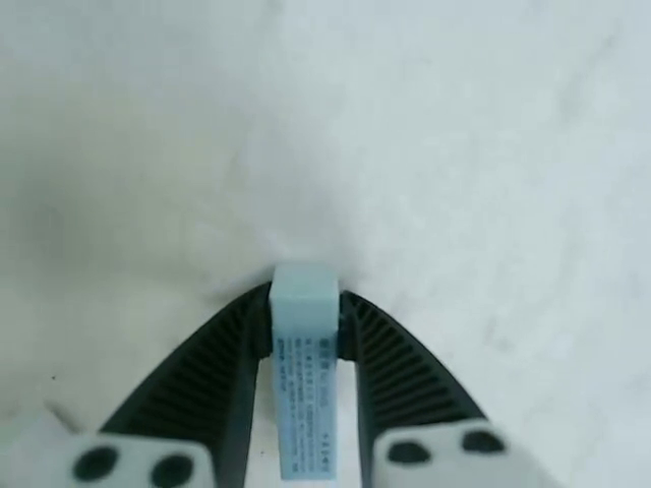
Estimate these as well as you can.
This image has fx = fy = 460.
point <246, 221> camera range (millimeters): 126
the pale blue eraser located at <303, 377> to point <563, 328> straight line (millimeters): 77
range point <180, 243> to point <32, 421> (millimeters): 83
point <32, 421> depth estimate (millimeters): 150
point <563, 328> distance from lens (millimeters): 134
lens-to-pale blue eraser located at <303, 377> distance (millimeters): 121
